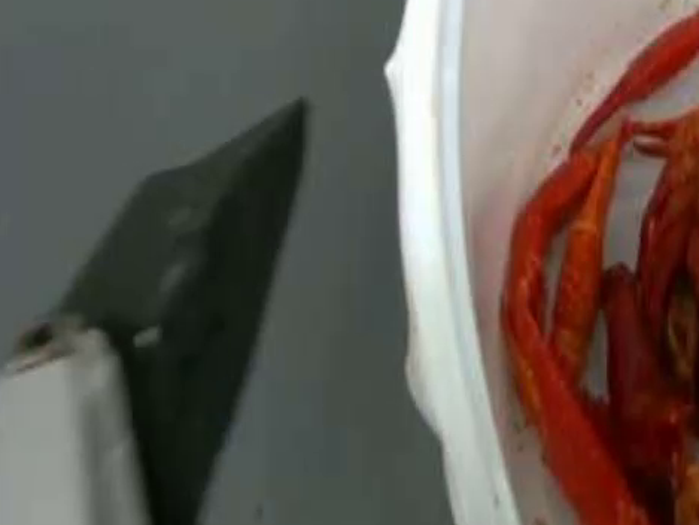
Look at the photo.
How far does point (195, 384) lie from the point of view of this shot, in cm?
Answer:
About 9.9 cm.
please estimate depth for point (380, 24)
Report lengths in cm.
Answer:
About 21.6 cm.
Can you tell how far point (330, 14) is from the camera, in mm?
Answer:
About 219 mm.
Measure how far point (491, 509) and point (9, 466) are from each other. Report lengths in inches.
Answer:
About 1.9 in.
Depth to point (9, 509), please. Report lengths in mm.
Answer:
About 77 mm.
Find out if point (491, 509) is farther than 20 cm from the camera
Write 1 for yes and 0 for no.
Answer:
0
